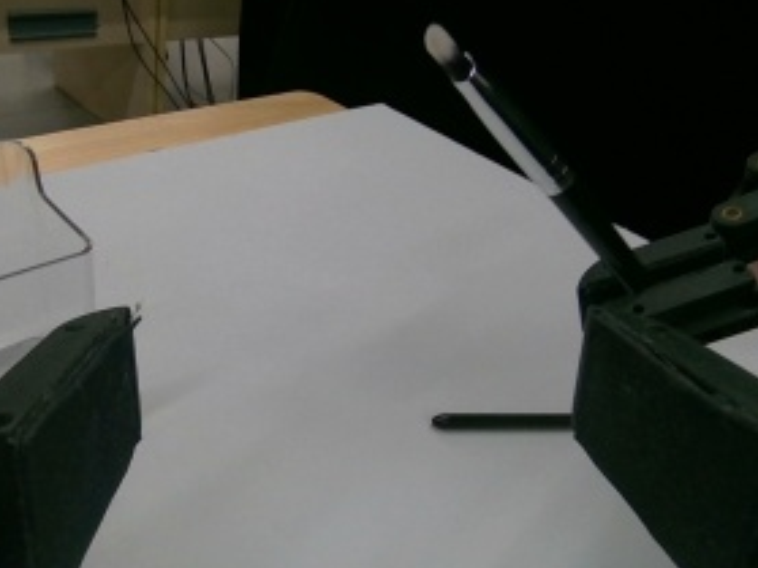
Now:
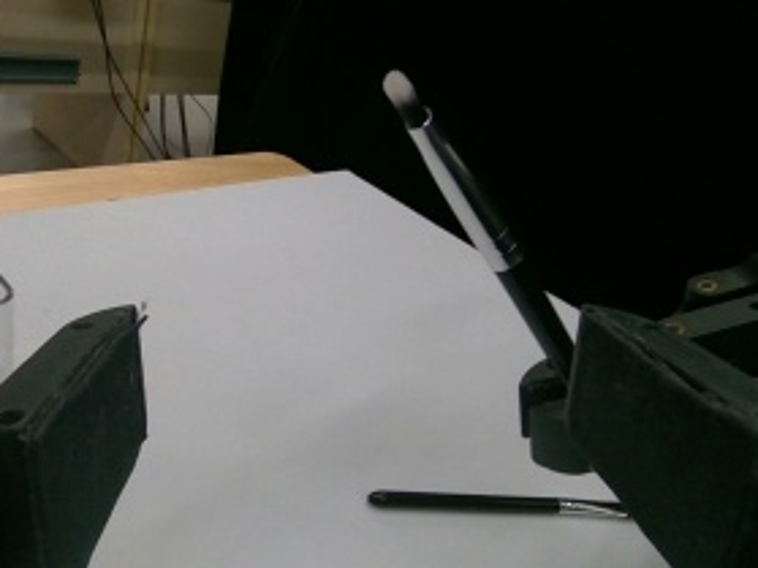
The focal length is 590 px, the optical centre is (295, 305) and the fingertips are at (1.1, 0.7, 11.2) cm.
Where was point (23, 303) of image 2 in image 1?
[98, 253]
